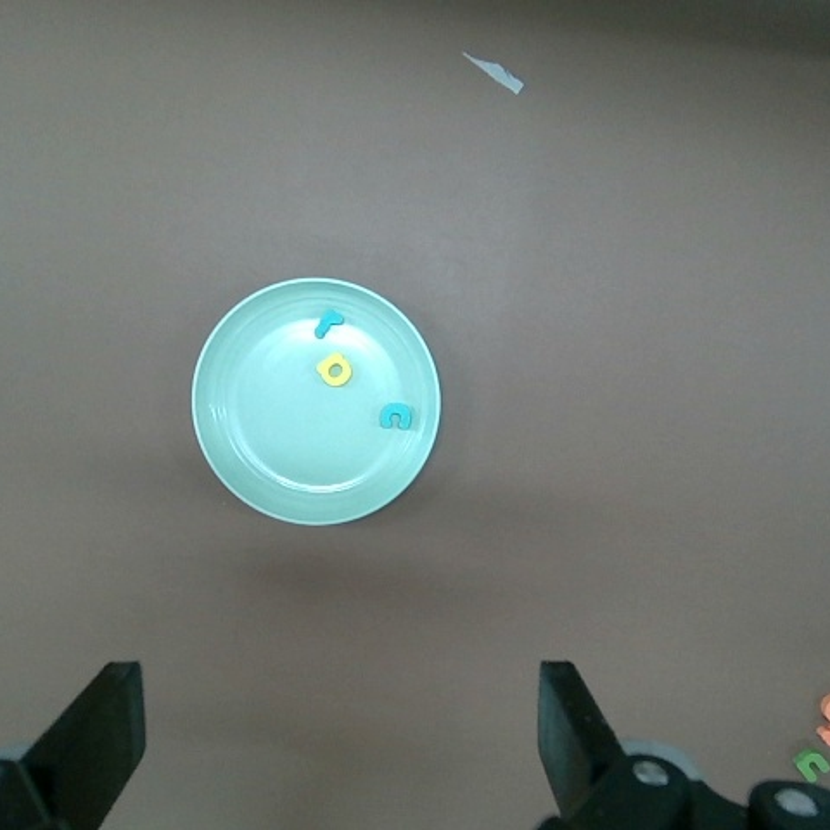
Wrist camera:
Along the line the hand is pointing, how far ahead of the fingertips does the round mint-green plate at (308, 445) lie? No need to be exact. 0.40m.
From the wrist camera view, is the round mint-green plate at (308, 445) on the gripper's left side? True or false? true
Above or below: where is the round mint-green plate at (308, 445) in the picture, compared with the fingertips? Above.
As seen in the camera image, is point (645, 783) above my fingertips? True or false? False.
